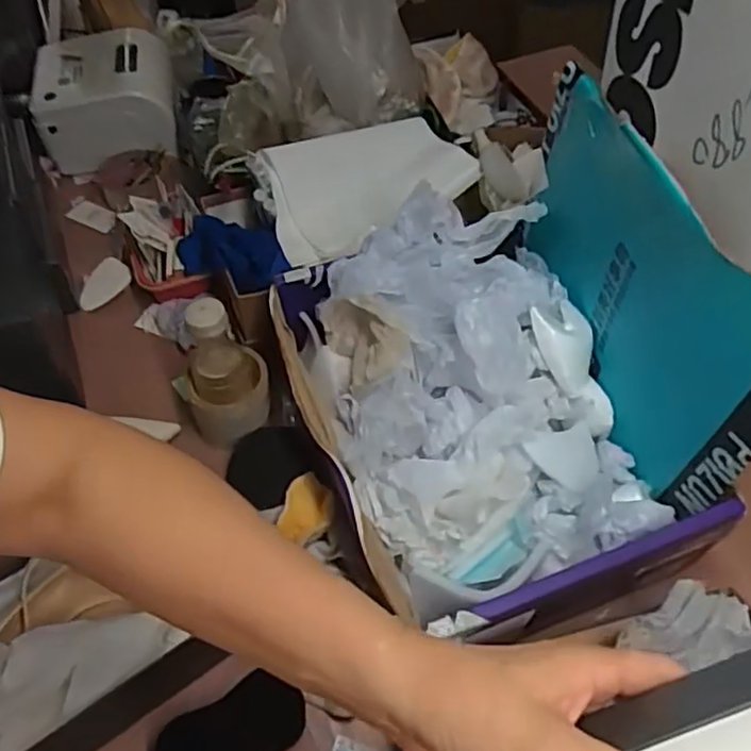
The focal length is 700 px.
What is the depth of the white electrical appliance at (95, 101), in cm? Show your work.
Opposite edges: (29, 101), (173, 101)
Physical span ≈ 20.7 cm
Span in the image = 173 − 29 = 144 px
Depth = focal length × physical span / span in the image = 700 × 20.7 / 144 = 100.6 cm
